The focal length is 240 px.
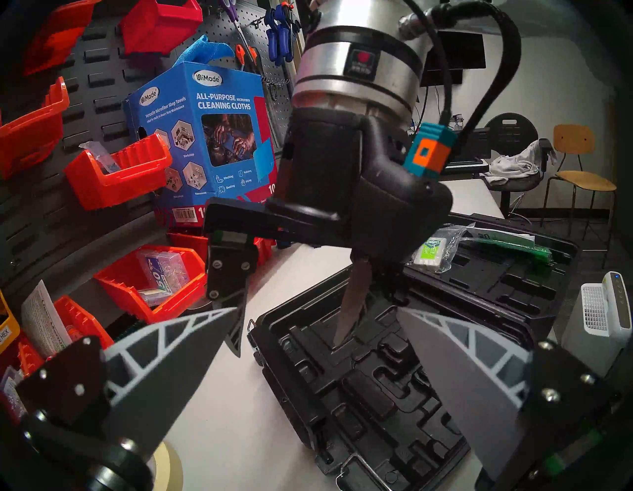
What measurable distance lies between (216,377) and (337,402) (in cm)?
17.4

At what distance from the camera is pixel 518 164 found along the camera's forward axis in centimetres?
144.1

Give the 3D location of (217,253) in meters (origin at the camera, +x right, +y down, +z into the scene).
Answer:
(-0.052, 0.004, 0.125)

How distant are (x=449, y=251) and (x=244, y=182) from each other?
1.168 ft

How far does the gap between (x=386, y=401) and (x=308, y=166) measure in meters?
0.21

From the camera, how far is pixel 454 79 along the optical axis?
6.015ft

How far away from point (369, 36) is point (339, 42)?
0.049 ft

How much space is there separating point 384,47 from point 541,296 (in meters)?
0.35

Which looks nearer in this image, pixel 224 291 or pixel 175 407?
pixel 175 407

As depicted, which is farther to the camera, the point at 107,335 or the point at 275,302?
the point at 275,302

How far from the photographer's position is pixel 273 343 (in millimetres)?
247

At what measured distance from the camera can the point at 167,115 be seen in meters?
0.31

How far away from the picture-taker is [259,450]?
0.22 m

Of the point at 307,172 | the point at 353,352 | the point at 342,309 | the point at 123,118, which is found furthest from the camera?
the point at 123,118

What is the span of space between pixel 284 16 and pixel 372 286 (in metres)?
0.83

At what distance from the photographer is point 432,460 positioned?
156mm

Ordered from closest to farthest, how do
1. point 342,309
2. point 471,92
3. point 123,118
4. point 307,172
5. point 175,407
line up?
point 175,407
point 307,172
point 342,309
point 123,118
point 471,92

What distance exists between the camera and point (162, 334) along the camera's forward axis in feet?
0.24

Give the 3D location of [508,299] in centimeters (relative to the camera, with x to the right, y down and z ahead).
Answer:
(24.6, 6.7, 27.8)

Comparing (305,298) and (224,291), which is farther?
(305,298)

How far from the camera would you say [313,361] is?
290 millimetres

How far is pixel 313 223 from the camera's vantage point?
4.96 inches

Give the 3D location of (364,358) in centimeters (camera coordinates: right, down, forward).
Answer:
(5.6, 13.0, 27.2)
